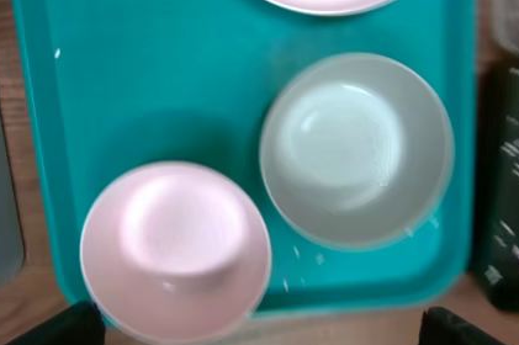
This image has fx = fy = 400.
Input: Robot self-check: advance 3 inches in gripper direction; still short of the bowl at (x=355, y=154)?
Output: Yes
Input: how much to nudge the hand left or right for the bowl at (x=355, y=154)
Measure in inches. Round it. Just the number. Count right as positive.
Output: +3
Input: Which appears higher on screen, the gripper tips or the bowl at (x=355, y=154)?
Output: The bowl at (x=355, y=154)
